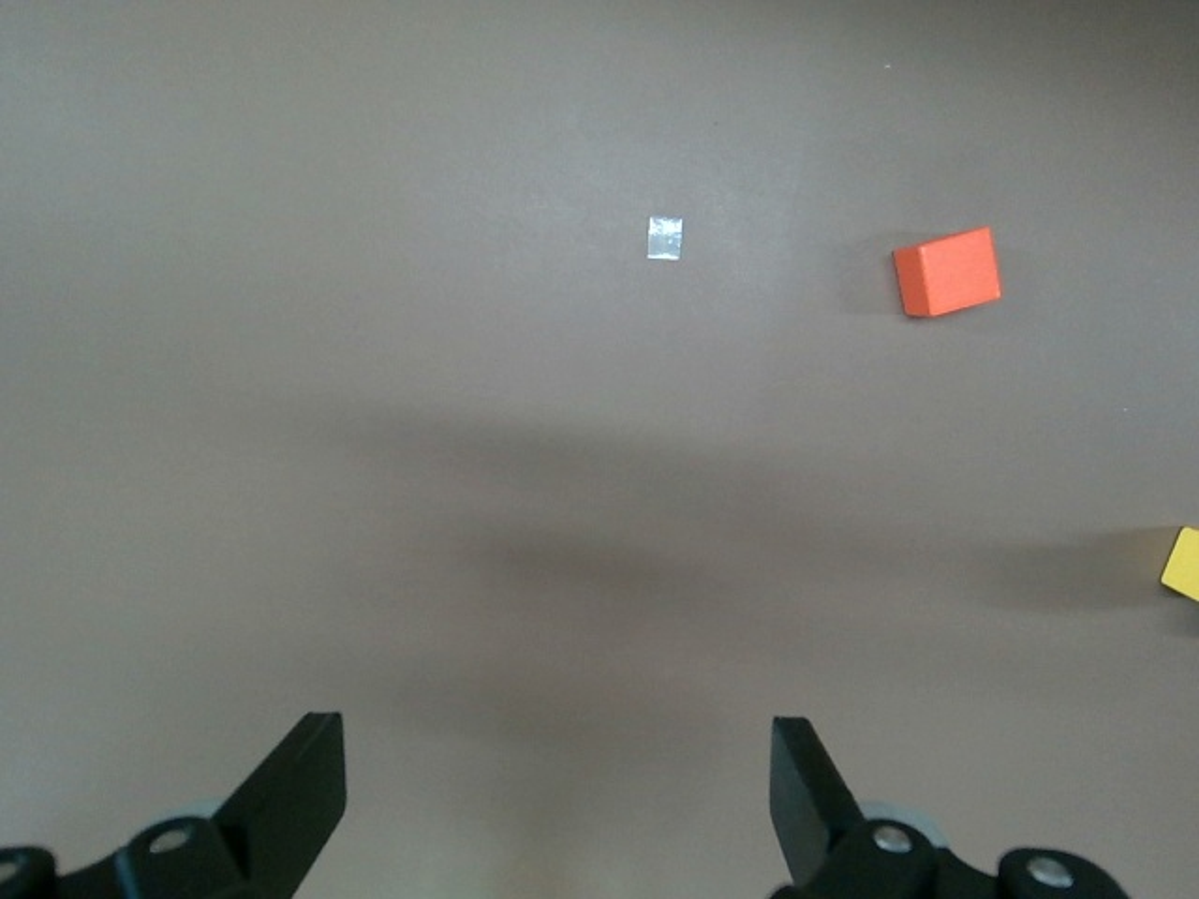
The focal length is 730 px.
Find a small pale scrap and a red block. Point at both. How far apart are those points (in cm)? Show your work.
Small pale scrap: at (664, 229), depth ≈ 53.2 cm
Red block: at (947, 272), depth ≈ 49.2 cm
Difference in the image plane ≈ 19.4 cm
Depth difference = 53.2 − 49.2 = 4.0 cm
Total distance = √(difference in the image plane² + depth difference²) = √(19.4² + 4.0²) = 19.8 cm
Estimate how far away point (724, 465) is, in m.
0.570
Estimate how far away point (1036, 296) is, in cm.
53.6
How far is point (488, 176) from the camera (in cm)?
52.6
